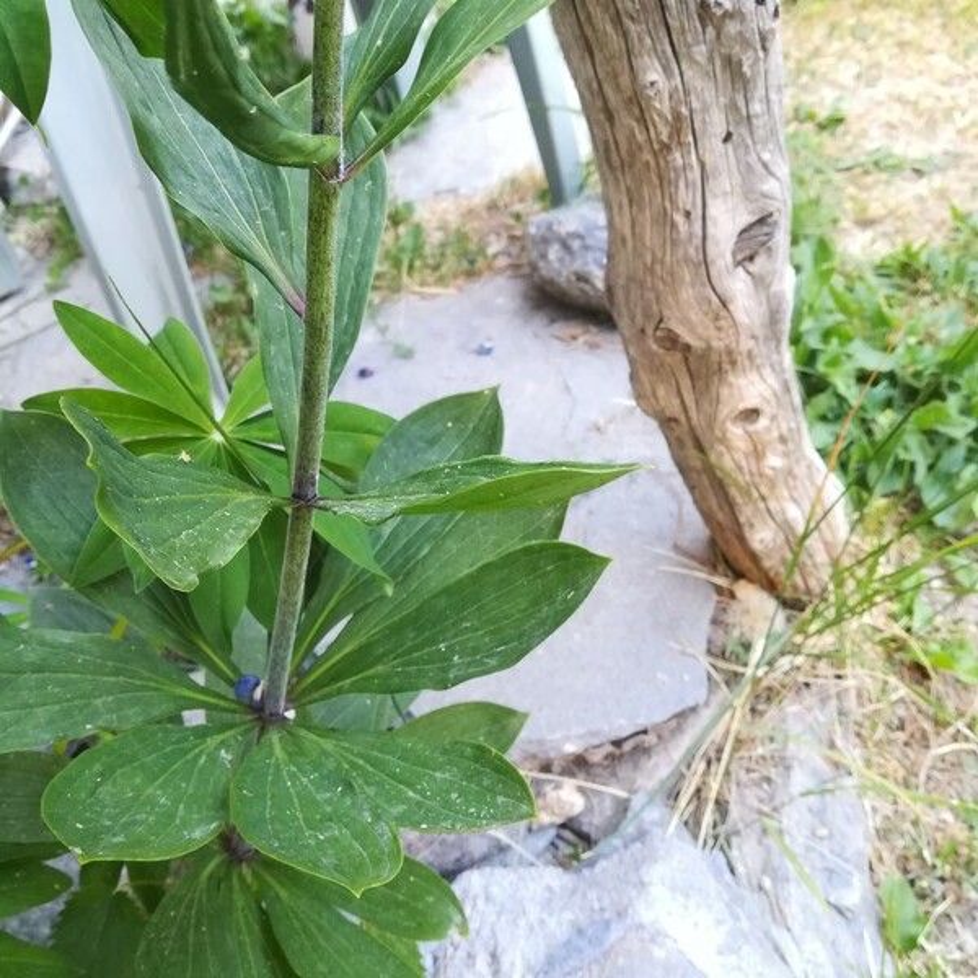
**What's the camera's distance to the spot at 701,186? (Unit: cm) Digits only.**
109.8

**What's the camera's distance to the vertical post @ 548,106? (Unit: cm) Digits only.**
171.0

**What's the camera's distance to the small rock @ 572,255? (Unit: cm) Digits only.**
168.5

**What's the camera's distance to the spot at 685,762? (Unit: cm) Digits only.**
127.0

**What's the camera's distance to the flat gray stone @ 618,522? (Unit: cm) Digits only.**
144.2

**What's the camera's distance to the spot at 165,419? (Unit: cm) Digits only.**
98.3

